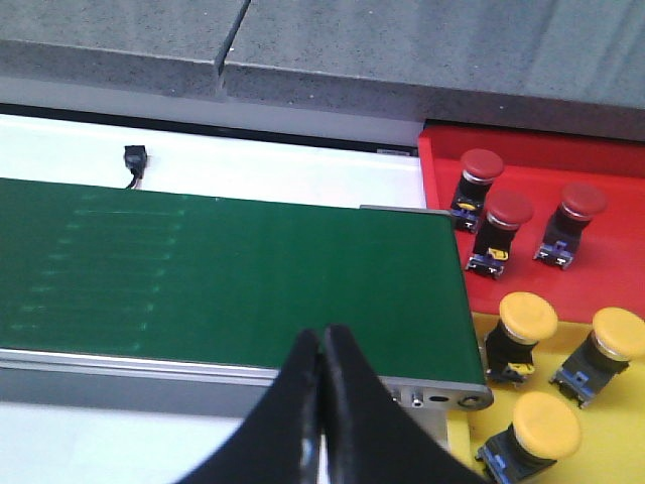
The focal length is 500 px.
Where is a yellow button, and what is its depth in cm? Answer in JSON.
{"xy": [545, 424], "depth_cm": 27.7}
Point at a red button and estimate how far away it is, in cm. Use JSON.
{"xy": [482, 163], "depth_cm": 43.9}
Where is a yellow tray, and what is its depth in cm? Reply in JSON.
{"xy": [610, 456], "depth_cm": 34.3}
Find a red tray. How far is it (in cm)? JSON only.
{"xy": [606, 276], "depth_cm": 45.6}
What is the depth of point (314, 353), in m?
0.10
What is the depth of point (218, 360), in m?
0.30
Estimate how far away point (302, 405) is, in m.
0.08
